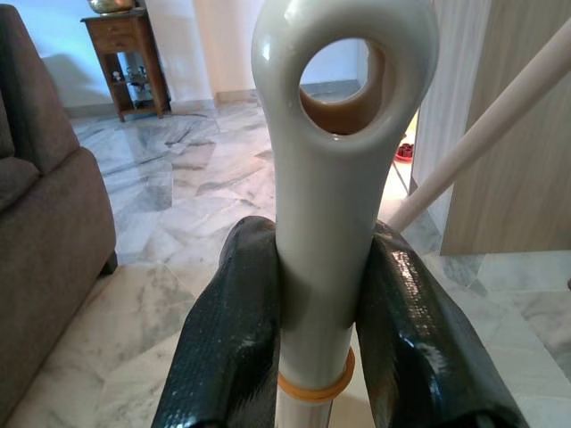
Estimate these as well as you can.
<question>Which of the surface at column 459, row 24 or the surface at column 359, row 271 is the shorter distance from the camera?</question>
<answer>The surface at column 359, row 271.</answer>
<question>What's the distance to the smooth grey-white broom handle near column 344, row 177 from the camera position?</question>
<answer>6.3 centimetres.</answer>
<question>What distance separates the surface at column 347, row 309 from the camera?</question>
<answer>8.4 centimetres.</answer>
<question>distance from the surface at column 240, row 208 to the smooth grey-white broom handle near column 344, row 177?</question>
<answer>152.9 centimetres.</answer>
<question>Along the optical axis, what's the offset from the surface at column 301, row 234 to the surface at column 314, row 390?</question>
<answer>3.0 centimetres.</answer>
